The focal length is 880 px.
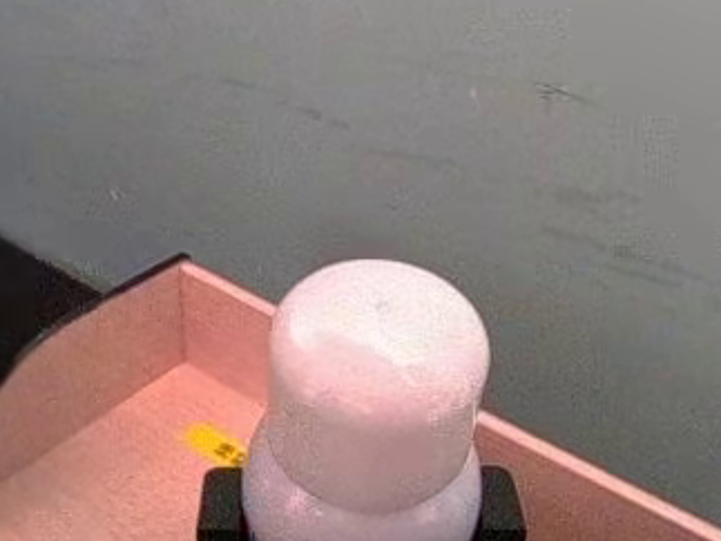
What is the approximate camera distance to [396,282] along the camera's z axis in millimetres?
134

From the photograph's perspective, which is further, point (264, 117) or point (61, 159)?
point (61, 159)

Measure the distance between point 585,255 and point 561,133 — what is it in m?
0.054

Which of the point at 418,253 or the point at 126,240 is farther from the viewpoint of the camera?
the point at 126,240

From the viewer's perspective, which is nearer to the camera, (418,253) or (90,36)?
(418,253)

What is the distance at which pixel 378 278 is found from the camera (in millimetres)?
135

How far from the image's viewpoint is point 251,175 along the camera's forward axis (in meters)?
0.470

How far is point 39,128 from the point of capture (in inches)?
22.39

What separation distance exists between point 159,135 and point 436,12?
204mm

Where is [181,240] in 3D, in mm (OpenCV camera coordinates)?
(-109, -19, 531)

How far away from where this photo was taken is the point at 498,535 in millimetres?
149

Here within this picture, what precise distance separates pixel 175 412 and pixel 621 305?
0.195m

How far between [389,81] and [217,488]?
271mm

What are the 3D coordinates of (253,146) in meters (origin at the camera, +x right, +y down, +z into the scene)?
(-0.057, -0.066, 0.460)

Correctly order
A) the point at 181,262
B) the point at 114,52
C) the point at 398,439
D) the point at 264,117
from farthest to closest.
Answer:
the point at 114,52, the point at 264,117, the point at 181,262, the point at 398,439

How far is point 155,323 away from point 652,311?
21.0 cm

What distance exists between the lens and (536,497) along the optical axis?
0.309 metres

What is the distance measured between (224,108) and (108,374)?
6.40 inches

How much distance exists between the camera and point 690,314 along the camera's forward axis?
35.7 centimetres

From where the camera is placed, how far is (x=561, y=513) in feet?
1.000

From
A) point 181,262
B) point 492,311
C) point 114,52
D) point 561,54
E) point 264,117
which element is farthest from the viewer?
point 114,52

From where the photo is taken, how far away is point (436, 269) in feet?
1.391

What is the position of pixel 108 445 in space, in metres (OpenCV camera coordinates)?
(-0.104, 0.072, 0.361)
